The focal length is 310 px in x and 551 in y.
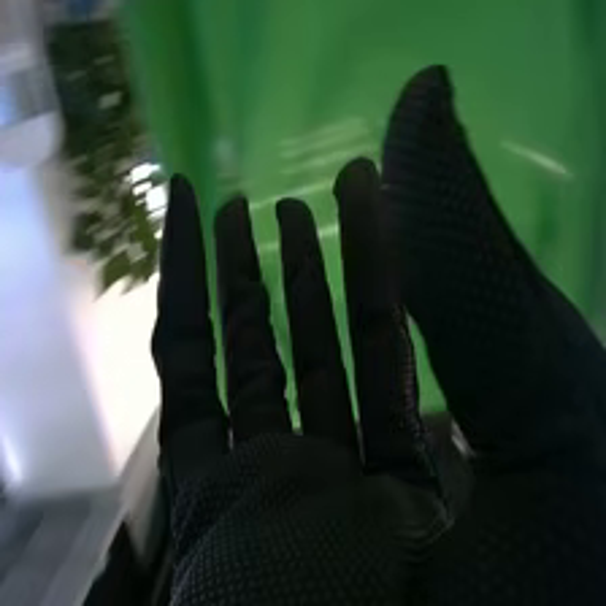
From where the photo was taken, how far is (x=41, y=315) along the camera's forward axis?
7.577ft

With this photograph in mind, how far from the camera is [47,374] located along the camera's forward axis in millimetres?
2411

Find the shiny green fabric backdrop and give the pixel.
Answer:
(474, 82)

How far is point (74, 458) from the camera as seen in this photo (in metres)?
2.580
